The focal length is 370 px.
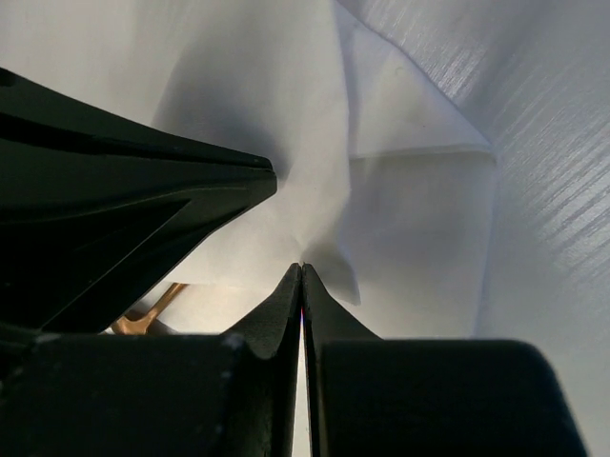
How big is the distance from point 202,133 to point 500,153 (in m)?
0.108

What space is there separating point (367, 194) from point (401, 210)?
1.3 cm

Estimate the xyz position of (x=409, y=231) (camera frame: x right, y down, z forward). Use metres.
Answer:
(0.036, 0.001, 0.131)

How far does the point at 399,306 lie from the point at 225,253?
82mm

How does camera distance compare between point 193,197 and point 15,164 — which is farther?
point 193,197

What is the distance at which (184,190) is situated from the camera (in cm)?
9.7

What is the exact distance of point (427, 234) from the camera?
0.128 meters

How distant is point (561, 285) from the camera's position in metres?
0.115

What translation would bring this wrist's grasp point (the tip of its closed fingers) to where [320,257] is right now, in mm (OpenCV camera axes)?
(8, -6, 0)

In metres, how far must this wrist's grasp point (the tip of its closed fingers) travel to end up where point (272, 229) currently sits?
0.022

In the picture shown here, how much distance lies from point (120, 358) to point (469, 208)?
111 millimetres

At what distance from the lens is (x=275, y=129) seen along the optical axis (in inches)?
5.36

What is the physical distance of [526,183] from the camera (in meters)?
0.109

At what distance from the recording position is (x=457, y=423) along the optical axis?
0.096ft

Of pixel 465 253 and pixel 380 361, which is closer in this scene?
pixel 380 361

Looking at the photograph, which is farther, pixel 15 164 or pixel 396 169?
pixel 396 169

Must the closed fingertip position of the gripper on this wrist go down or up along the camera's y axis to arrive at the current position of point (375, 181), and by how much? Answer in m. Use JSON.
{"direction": "up", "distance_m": 0.034}

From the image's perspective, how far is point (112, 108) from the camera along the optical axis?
173 mm

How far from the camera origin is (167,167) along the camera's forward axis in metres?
0.096

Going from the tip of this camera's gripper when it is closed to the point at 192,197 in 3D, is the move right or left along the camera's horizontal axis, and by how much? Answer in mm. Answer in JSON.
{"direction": "left", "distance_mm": 29}

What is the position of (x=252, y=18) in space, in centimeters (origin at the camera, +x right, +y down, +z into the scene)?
(-1.9, -7.2, 12.7)

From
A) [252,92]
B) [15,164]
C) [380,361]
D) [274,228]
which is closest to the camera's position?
[380,361]

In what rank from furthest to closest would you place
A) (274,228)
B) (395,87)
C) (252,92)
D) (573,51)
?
(274,228) → (252,92) → (395,87) → (573,51)

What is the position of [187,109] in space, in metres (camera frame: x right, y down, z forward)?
(-0.048, -0.047, 0.148)

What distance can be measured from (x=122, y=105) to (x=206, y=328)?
0.396ft

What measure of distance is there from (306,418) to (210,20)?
0.134 m

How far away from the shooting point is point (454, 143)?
113mm
